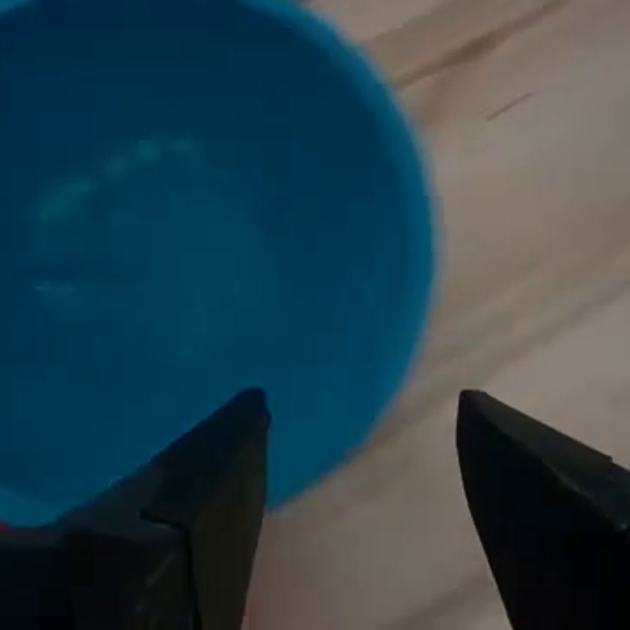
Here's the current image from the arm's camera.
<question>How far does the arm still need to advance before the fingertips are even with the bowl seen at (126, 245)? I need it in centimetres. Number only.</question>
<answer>9.5</answer>
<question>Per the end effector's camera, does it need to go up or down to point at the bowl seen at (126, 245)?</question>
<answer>up</answer>
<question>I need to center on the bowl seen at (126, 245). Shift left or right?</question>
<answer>left</answer>
